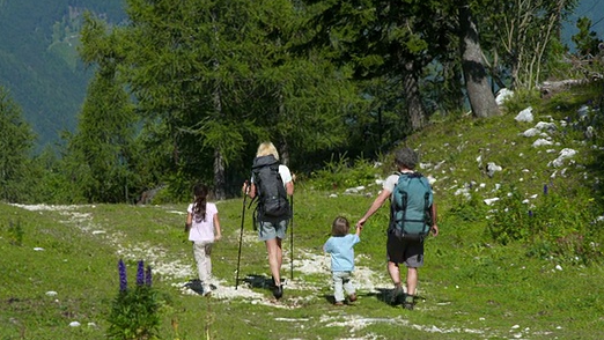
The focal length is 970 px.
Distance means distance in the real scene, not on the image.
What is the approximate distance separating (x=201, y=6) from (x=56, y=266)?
85.0ft

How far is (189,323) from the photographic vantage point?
1097 cm

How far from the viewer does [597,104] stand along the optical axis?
2456 cm

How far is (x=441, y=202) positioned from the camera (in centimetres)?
2302

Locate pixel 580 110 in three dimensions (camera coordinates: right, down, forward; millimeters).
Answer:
(7139, -1529, 24809)

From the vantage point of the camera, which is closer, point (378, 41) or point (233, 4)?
point (378, 41)

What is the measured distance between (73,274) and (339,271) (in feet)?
13.5

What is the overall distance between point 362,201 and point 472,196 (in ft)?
11.3

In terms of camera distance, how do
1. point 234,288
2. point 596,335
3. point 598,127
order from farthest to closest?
point 598,127 > point 234,288 > point 596,335

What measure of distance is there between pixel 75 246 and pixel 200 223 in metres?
4.40

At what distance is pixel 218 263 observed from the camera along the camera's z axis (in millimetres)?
17805

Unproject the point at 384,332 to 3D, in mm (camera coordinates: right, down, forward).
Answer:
(957, 1881, 11198)

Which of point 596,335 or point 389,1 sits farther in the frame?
point 389,1

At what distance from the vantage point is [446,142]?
27775mm

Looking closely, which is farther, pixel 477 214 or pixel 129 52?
pixel 129 52

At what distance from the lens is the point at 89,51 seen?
220 feet

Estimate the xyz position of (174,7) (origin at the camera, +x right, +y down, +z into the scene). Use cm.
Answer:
(-536, -681, 4073)

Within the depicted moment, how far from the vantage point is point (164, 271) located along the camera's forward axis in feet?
55.6

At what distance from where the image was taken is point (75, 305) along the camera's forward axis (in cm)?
1125

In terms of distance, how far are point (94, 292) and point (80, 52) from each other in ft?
185

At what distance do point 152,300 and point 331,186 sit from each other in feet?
66.7

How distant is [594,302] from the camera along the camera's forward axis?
43.4ft

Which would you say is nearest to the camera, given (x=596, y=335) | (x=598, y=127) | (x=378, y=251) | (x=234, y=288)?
(x=596, y=335)
